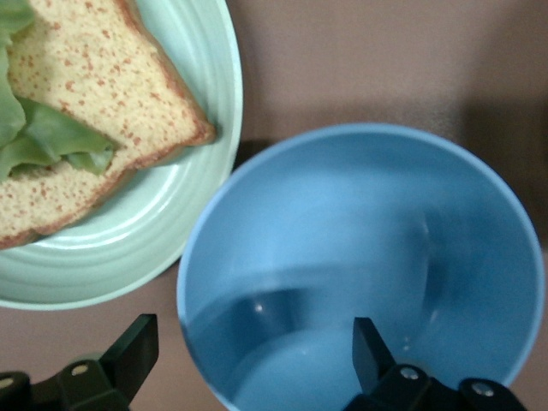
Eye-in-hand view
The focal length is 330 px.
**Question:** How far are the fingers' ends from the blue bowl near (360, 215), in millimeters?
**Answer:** 79

